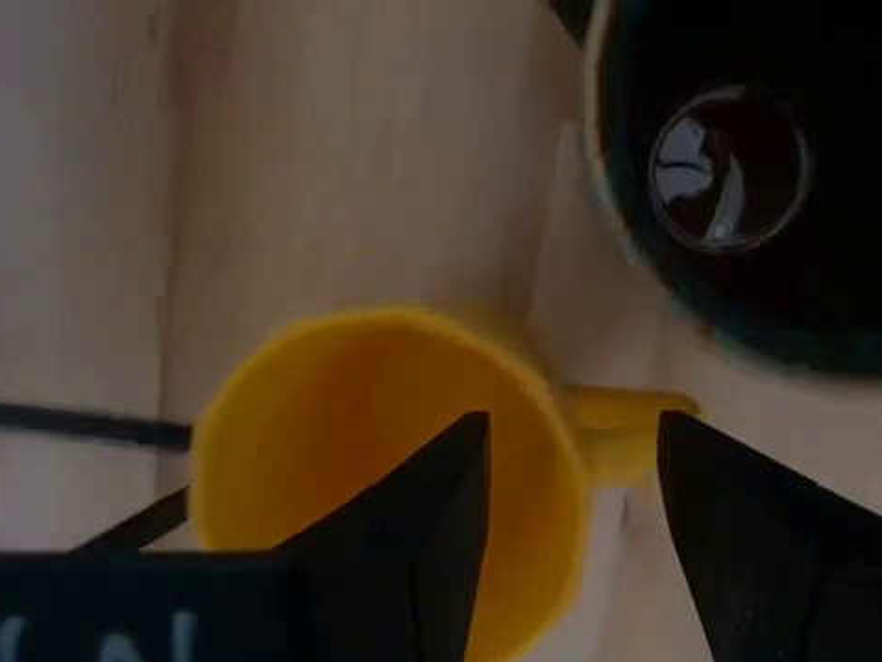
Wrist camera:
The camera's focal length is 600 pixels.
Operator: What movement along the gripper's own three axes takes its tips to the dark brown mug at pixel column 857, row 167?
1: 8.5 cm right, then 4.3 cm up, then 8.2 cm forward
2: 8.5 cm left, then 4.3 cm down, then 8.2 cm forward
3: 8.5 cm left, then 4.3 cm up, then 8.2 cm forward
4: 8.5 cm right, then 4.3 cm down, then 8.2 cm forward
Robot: 1
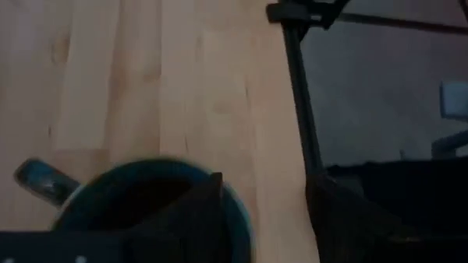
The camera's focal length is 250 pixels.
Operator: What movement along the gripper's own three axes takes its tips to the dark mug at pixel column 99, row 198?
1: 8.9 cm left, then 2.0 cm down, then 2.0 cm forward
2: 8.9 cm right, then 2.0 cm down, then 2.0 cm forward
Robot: 1
